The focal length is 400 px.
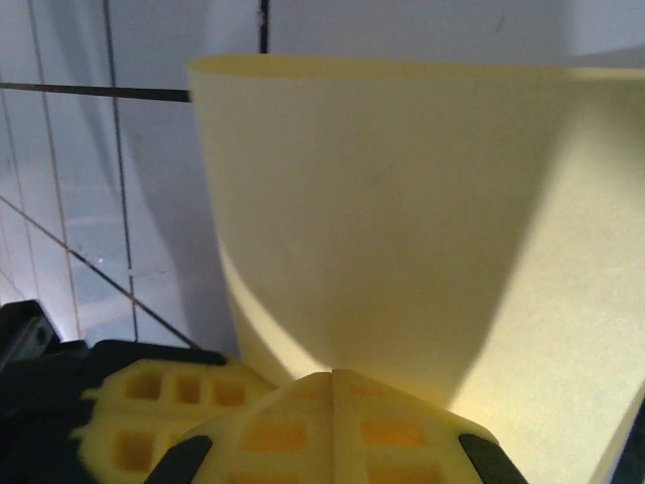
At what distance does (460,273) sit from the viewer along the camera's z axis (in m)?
0.078

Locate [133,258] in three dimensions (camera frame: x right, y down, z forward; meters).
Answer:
(-0.092, 0.006, 0.193)

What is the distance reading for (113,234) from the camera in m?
0.205

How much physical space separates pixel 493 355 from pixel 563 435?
0.019 metres

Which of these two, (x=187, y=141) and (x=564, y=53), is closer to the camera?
(x=564, y=53)

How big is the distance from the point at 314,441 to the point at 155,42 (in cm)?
14.4

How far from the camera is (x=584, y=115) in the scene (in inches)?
2.31

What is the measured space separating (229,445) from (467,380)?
0.051 m

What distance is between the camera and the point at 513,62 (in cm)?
6.8

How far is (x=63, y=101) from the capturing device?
0.215m

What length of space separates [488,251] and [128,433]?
0.094m

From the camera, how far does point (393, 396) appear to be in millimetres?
76

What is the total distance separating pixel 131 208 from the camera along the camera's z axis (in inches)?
7.23

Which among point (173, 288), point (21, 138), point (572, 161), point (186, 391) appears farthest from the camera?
point (21, 138)

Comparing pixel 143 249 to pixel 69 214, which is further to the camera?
pixel 69 214

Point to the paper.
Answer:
(403,202)

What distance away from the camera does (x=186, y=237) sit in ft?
0.508

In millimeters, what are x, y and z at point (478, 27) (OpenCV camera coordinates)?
(28, -39, 71)
